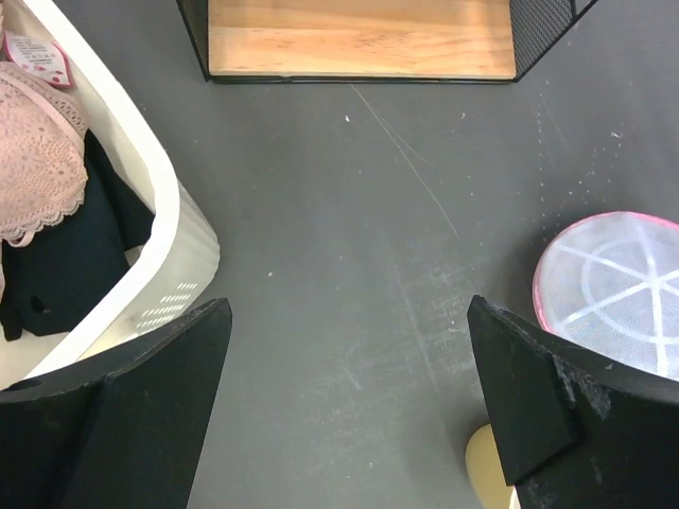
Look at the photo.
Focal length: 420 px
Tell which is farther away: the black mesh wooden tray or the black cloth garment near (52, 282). the black mesh wooden tray
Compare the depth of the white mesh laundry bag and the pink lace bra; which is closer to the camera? the pink lace bra
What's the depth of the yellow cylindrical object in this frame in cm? about 31 centimeters
